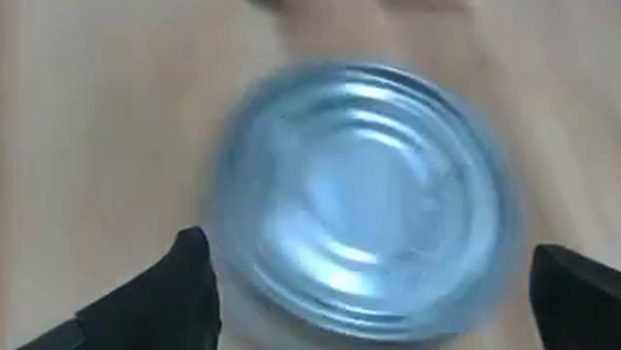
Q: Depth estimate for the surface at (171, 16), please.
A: Roughly 21.1 centimeters.
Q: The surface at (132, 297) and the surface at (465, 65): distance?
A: Roughly 17.8 centimeters.
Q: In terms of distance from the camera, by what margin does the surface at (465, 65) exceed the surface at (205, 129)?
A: Roughly 3.7 centimeters.
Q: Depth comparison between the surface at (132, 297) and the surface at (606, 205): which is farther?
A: The surface at (606, 205).
